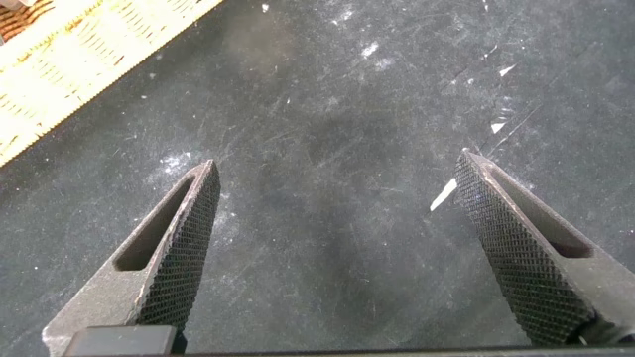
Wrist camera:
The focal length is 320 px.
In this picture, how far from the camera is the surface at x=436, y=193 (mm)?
Approximately 228 millimetres.
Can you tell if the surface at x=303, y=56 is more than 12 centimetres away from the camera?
Yes.
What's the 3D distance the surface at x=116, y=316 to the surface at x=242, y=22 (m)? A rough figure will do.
Approximately 0.24 metres.
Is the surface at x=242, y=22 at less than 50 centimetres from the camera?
Yes.
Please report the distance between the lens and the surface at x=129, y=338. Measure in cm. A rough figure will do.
Approximately 6 centimetres.
